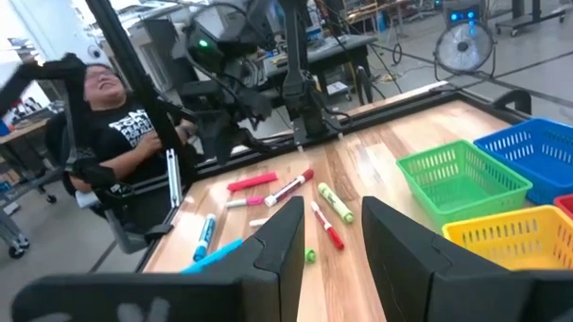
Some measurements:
fingertips to the yellow bin located at (528, 238) along approach axis: 174 mm
the yellow bin located at (528, 238) offset left or right: right 226 mm
the green bin located at (465, 188) L/R: right
